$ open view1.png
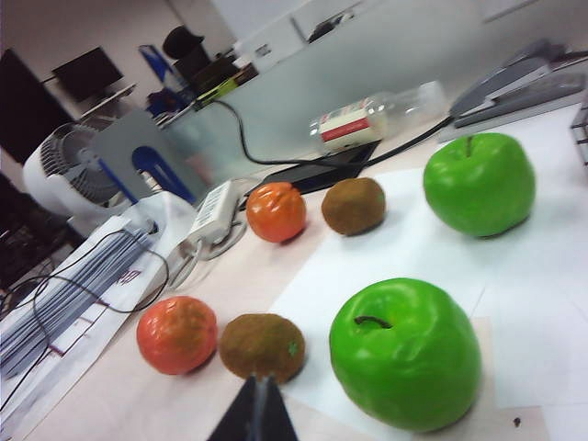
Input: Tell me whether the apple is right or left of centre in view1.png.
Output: Right
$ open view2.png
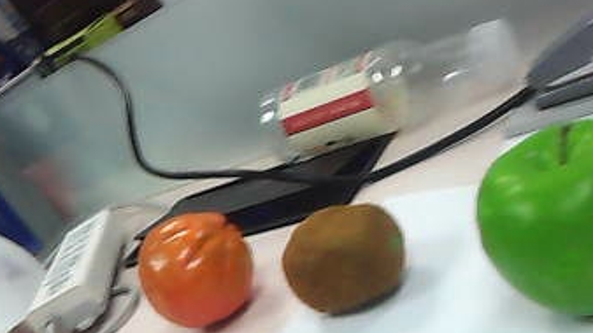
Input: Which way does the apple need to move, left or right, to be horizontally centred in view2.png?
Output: Left
